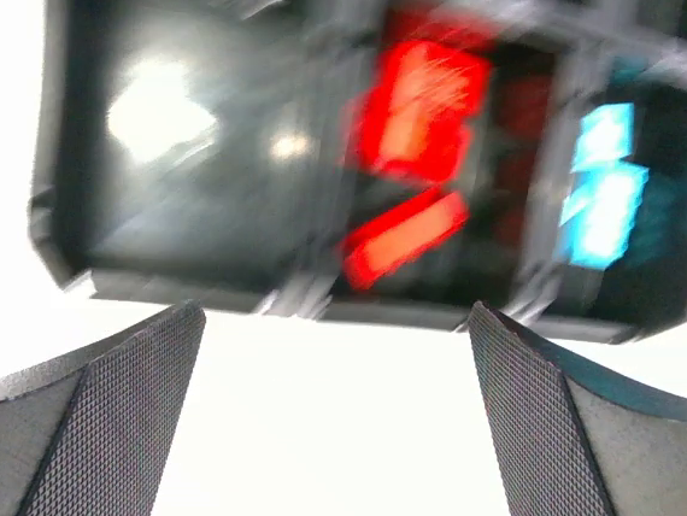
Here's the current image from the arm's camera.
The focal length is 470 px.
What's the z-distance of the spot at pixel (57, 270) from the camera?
8 in
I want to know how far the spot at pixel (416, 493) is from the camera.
13 in
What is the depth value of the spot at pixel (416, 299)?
12 in
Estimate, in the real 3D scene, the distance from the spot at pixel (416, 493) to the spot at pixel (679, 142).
12 in
